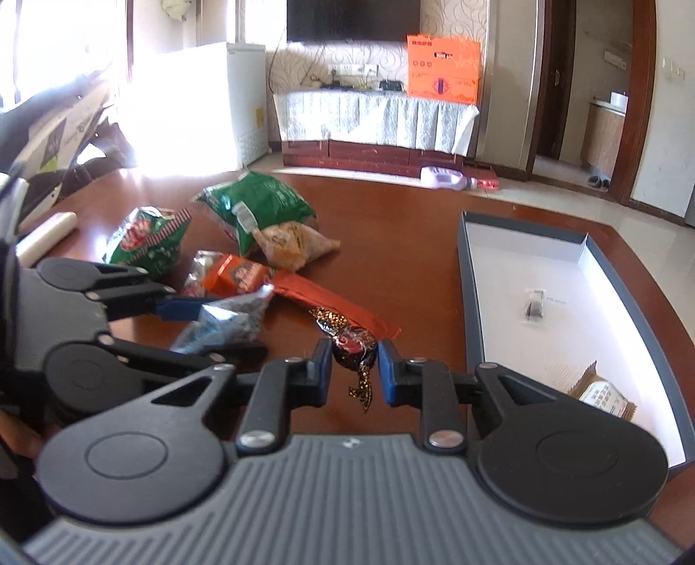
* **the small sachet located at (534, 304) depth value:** 260 millimetres.
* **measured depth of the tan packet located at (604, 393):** 152 millimetres.
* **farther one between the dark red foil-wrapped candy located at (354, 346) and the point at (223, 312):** The point at (223, 312).
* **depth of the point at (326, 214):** 434 millimetres.
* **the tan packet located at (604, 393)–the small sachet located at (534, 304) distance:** 118 millimetres.
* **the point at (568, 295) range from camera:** 286 millimetres.
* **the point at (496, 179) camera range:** 1942 millimetres.
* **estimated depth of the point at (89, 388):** 96 millimetres.
